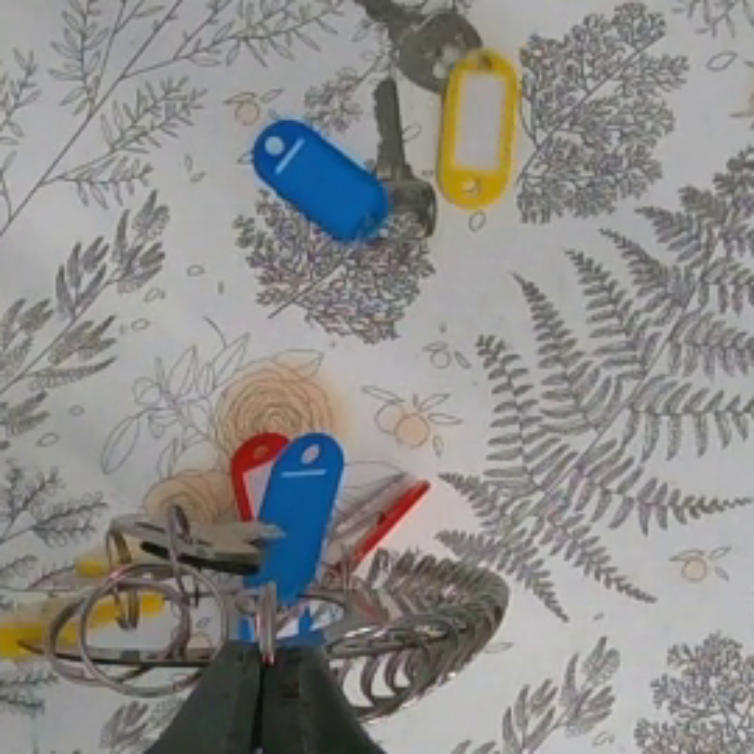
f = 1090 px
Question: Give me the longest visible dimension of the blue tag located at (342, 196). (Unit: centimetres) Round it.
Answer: 5 cm

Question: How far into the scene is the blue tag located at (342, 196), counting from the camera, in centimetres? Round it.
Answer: 34 cm

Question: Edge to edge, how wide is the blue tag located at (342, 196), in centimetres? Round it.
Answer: 2 cm

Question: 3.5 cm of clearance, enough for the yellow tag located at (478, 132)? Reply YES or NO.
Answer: YES

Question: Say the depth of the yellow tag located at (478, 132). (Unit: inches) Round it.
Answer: 13 in

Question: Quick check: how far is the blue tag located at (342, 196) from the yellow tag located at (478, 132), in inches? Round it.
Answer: 2 in

